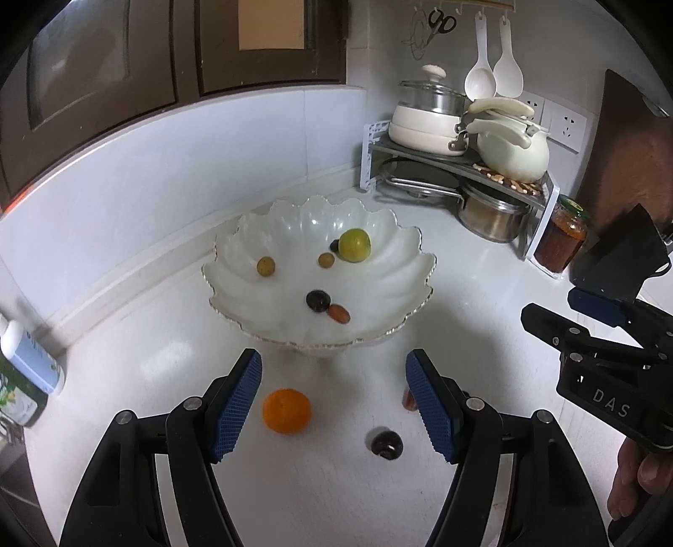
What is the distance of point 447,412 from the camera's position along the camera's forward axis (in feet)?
0.228

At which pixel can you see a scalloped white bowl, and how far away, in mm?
(404,253), 350 mm

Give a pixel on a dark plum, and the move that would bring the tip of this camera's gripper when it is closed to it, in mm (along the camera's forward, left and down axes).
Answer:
(316, 300), offset (172, 19, -17)

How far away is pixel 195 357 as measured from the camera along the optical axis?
0.272 metres

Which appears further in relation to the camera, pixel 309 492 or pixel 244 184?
pixel 244 184

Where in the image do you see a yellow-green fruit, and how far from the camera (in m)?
[354,245], 0.357 m

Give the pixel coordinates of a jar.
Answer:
[562,238]

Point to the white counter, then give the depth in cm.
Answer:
(463, 295), 34.8 cm

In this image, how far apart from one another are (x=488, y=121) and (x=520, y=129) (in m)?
0.068

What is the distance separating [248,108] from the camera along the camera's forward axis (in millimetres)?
331

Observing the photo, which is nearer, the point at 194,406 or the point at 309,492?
the point at 194,406

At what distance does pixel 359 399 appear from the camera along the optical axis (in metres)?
0.244

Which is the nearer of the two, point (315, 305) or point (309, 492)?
point (309, 492)

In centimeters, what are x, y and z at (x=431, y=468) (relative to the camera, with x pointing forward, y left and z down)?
(18.7, -9.3, 17.3)

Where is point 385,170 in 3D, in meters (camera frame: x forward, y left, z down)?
(0.582, -0.128, -0.283)

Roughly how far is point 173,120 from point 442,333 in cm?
47.0

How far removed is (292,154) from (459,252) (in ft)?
1.188

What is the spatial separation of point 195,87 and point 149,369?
0.439 m

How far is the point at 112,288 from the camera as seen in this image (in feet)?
0.979

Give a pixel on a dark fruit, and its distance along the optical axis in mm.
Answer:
(386, 444), 191 mm

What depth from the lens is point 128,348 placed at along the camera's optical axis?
0.269 m

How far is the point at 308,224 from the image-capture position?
1.327 ft

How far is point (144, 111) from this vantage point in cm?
25.3
